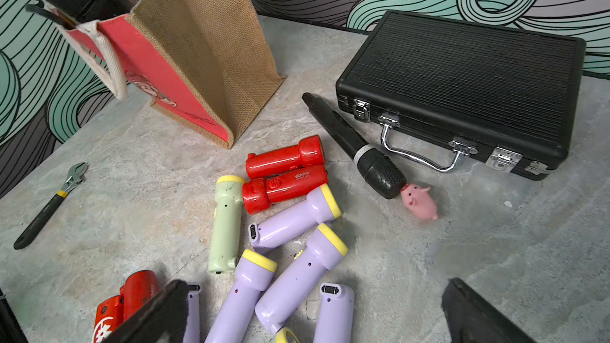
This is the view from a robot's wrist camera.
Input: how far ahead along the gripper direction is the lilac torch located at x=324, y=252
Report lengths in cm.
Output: Approximately 15.7cm.
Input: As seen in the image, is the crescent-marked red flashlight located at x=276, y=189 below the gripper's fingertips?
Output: No.
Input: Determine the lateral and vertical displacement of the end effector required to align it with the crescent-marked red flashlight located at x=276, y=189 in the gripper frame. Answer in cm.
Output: Left by 5.0cm; down by 12.6cm.
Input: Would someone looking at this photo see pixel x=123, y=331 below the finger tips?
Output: Yes.
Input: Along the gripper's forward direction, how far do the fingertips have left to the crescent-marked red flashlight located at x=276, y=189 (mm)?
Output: Approximately 241mm.
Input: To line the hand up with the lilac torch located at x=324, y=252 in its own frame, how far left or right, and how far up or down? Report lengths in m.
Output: Right by 0.016m; down by 0.150m.
